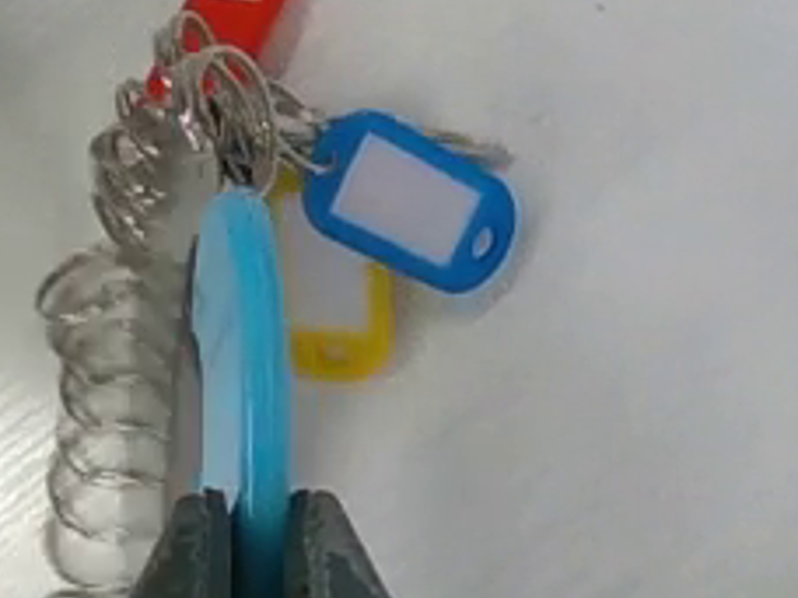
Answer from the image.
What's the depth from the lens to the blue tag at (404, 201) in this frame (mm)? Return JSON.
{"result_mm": 247}
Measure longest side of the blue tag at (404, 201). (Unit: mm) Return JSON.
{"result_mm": 39}
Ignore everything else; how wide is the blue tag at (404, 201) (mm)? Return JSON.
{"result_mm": 23}
